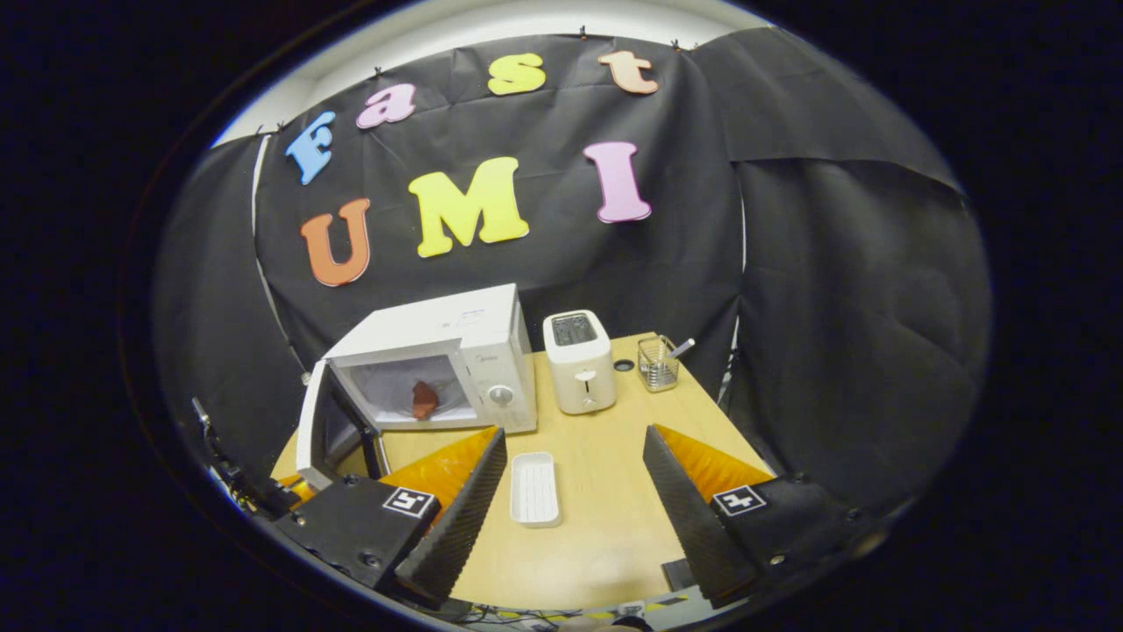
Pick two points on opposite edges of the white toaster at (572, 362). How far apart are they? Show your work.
Actual size ≈ 11.5 cm
Endpoints: (550, 367), (611, 355)
Size in pixels = sqrt((611 - 550)^2 + (367 - 355)^2) = 62 px
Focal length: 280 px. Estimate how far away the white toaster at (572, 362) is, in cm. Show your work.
Distance from the camera = focal length * actual size / size in pixels = 280 * 11.5 / 62 = 51.9 cm
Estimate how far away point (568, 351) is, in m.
0.516
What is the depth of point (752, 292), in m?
0.846
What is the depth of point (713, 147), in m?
0.680
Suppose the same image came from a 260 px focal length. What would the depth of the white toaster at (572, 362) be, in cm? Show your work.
Distance from the camera = focal length * actual size / size in pixels = 260 * 11.5 / 62 = 48.2 cm
